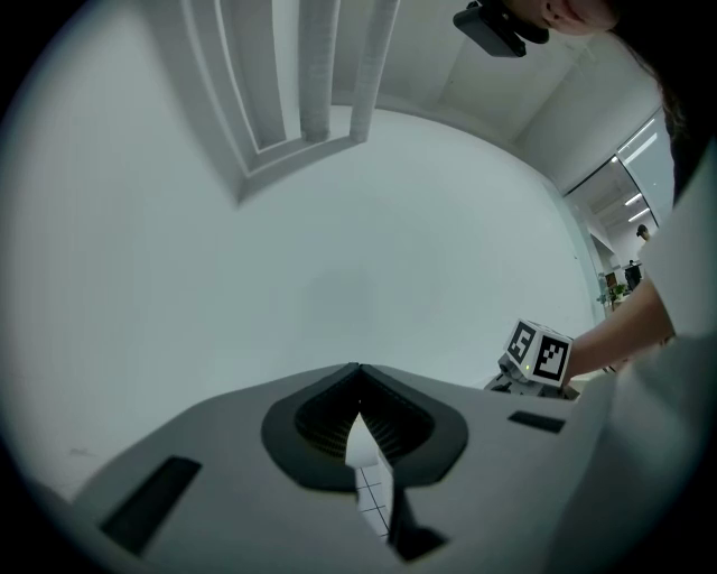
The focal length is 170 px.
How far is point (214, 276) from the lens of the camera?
420 mm

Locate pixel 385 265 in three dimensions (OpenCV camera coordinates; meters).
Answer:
(0.087, -0.066, 0.541)

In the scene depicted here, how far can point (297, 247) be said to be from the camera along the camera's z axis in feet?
1.69

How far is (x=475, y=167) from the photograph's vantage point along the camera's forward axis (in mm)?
814

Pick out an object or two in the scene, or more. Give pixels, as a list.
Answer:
- grid mat [376,505]

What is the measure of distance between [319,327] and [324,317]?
3.1 cm

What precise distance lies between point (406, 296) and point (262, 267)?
1.509ft

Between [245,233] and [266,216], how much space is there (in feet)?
0.30

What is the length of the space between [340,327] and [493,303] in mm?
599

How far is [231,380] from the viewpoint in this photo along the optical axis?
0.39m

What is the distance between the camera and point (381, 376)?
91 millimetres

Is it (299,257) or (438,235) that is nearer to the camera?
(299,257)

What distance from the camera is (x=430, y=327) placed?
50.6 cm

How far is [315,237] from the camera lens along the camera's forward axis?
53.3 centimetres

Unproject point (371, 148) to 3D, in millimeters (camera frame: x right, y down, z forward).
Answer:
(60, -678, 699)

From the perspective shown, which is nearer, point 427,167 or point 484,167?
point 427,167

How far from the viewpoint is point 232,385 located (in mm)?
389

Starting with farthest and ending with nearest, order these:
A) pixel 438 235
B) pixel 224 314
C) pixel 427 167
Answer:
1. pixel 427 167
2. pixel 438 235
3. pixel 224 314
